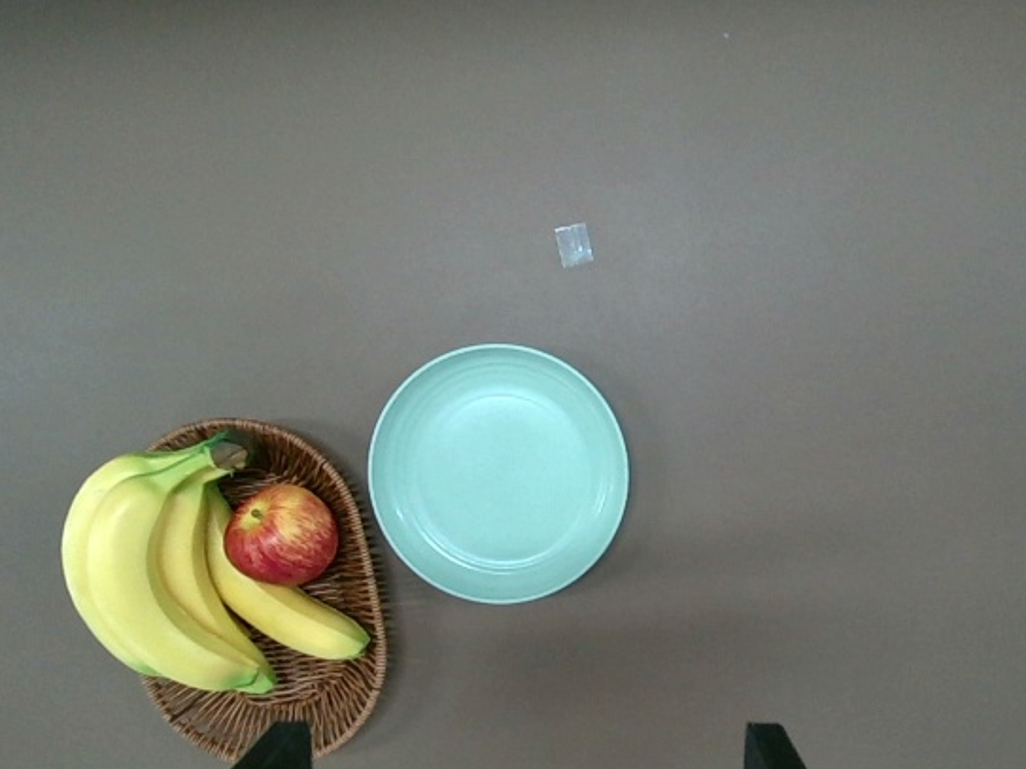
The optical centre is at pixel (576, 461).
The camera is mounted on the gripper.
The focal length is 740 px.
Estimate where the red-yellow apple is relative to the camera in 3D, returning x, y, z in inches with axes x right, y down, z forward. (-8.2, 2.1, 20.4)
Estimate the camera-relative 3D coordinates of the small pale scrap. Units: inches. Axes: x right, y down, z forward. (-0.1, -6.7, 21.8)
